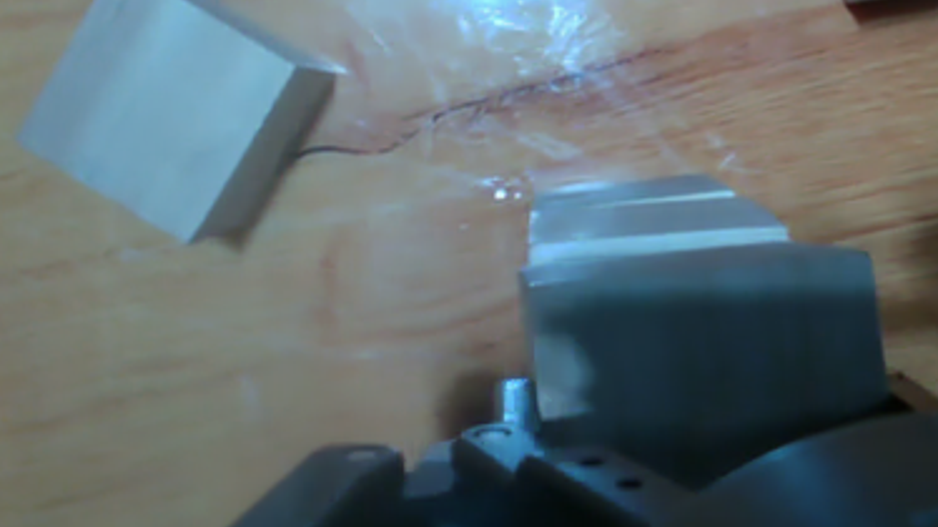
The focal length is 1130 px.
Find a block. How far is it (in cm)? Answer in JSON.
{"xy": [179, 104], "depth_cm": 32.1}
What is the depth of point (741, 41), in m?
0.38
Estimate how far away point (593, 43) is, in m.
0.38
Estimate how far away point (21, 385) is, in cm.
38.5
